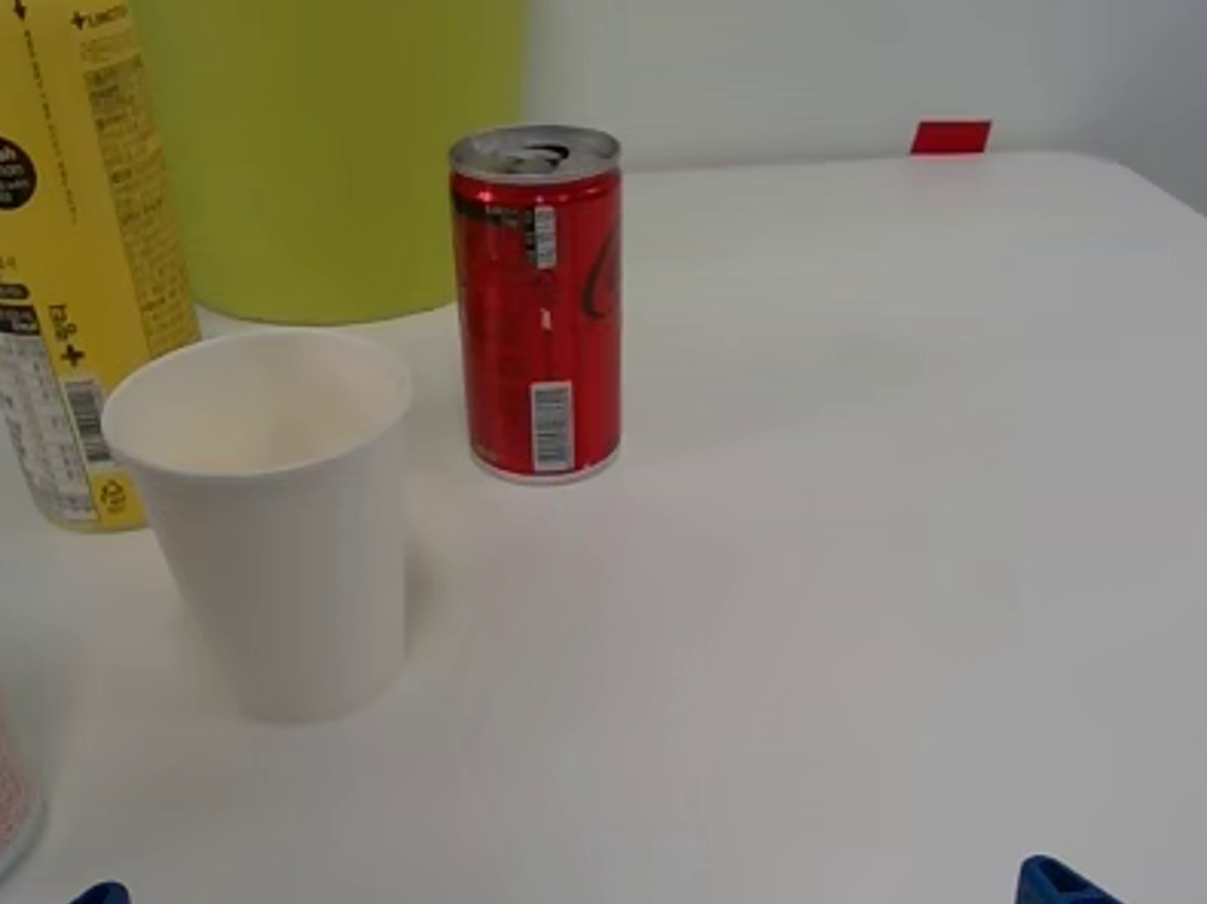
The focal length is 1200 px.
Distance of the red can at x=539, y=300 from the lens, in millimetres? 357 mm
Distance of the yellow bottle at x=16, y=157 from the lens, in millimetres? 310 mm
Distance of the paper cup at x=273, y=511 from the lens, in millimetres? 263 mm
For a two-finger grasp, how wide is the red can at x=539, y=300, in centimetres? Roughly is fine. 5 cm
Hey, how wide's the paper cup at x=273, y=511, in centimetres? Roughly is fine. 6 cm
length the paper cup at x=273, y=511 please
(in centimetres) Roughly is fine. 10 cm
